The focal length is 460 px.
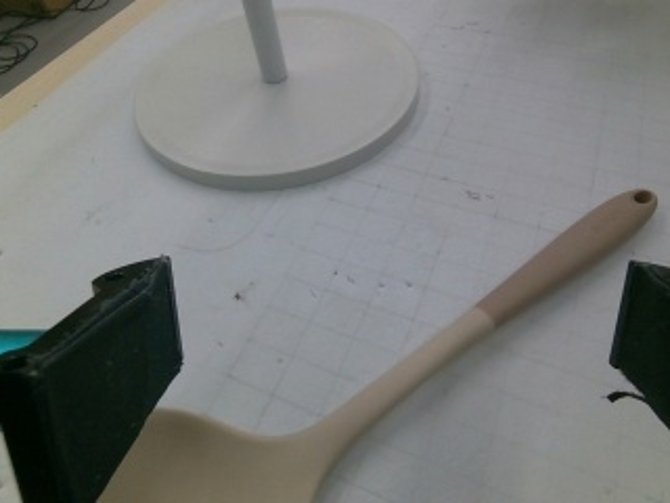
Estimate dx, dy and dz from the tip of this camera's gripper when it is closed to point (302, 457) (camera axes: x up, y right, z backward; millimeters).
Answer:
(-77, -27, -72)

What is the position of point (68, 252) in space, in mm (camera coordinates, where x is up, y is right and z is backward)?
(-1, -155, -268)

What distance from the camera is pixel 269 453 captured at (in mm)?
187

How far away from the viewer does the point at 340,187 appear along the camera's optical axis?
0.281 metres

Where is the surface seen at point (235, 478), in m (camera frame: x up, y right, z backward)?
(-0.090, -0.039, -0.181)

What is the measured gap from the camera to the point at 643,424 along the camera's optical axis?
0.604 ft

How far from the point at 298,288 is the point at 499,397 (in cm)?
11.0

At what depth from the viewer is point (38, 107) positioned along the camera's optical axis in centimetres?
36.0

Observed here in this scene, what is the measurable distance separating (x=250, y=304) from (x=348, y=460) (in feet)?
0.298

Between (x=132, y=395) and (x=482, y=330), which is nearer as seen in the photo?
(x=132, y=395)

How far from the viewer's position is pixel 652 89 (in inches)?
12.31

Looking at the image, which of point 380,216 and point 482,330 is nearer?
point 482,330

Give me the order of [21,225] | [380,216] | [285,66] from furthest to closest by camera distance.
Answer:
[285,66]
[21,225]
[380,216]

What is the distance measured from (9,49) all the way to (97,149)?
1.857m

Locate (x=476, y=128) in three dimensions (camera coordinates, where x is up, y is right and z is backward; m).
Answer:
(0.083, 0.095, -0.303)

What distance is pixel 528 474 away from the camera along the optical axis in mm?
177

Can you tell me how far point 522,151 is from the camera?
0.286 m

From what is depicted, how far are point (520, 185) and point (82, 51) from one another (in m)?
0.385

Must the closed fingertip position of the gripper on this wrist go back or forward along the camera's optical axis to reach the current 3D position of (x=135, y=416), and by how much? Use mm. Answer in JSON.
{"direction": "back", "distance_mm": 39}

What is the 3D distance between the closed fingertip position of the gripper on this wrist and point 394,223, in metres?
0.150

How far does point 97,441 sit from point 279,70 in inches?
12.02

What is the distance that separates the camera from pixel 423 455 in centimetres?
18.5

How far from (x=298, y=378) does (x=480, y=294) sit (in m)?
0.099

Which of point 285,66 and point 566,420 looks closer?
point 566,420

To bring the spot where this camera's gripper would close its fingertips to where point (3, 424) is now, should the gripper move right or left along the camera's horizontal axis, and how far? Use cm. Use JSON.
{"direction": "left", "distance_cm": 5.4}

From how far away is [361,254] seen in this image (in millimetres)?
249

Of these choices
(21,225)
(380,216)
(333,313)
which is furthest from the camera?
(21,225)
